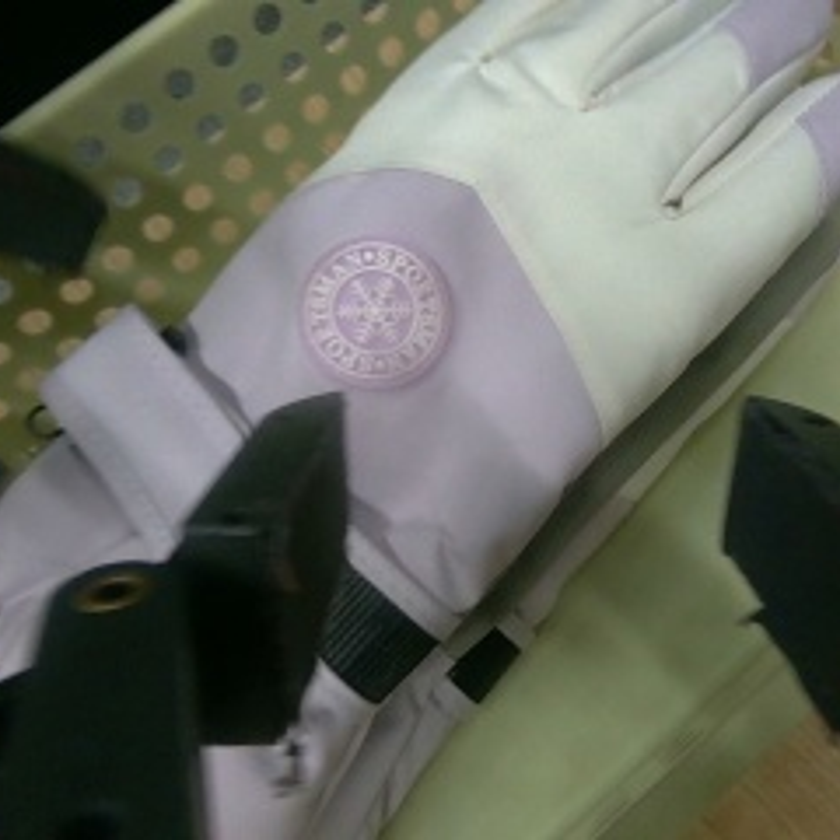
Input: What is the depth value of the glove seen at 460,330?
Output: 13.8 cm.
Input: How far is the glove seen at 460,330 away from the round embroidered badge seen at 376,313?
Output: 1.6 cm.
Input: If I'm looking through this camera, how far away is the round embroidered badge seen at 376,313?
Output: 13.8 cm.
